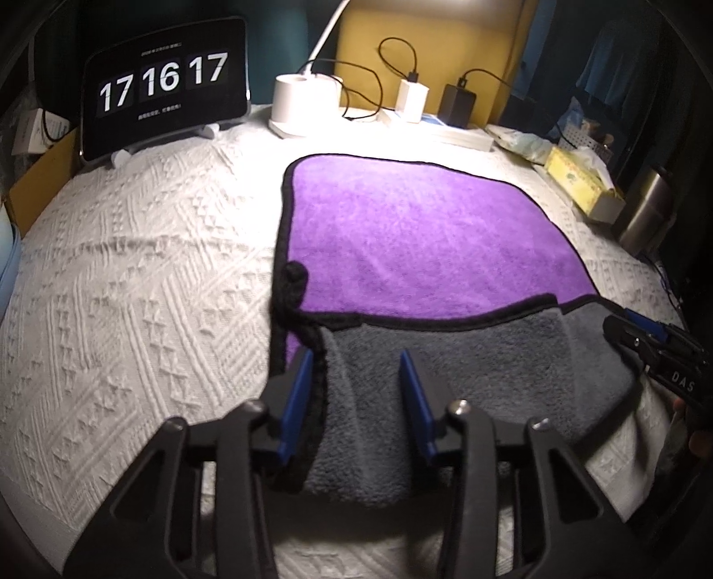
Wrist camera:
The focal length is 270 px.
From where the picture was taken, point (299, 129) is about 290 mm away.
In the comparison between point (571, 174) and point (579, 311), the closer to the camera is point (579, 311).
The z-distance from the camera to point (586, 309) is 168 mm.
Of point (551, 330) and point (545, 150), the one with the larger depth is point (545, 150).
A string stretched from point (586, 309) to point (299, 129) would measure 360 mm.
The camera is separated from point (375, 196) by 223 mm.
